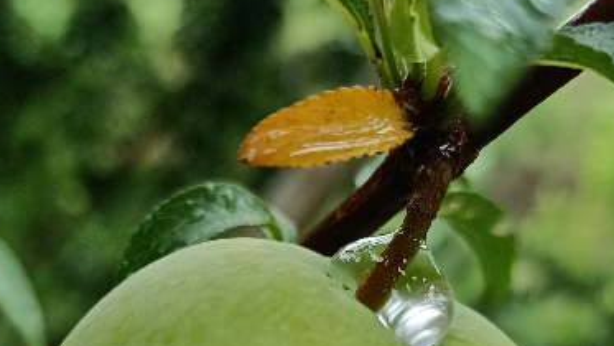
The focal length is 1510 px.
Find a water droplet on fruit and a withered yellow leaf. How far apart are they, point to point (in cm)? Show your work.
Water droplet on fruit: at (409, 294), depth ≈ 11.5 cm
Withered yellow leaf: at (328, 129), depth ≈ 11.3 cm
Offset in the image plane ≈ 1.4 cm
Depth offset = 11.5 - 11.3 = 0.2 cm
Total distance = √(offset in the image plane² + depth offset²) = √(1.4² + 0.2²) = 1.4 cm
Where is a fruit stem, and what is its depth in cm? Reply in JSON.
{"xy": [409, 229], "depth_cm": 11.0}
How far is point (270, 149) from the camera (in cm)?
11.5
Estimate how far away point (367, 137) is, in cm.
11.3
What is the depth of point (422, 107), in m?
0.12
